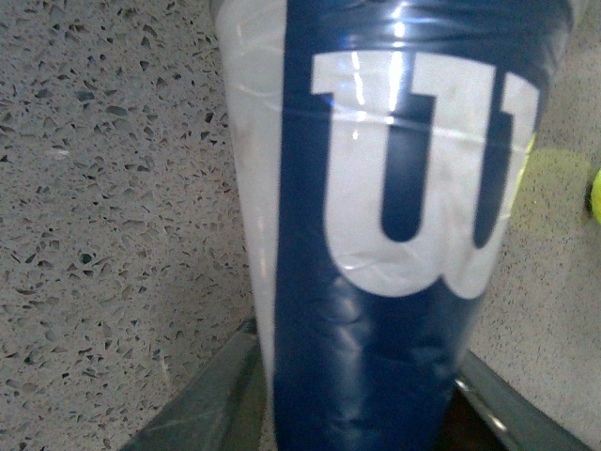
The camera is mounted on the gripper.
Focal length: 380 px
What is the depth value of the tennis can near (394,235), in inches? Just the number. 2.3
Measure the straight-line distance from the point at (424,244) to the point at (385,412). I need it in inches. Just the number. 1.1
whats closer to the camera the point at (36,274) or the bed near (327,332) Not in view.
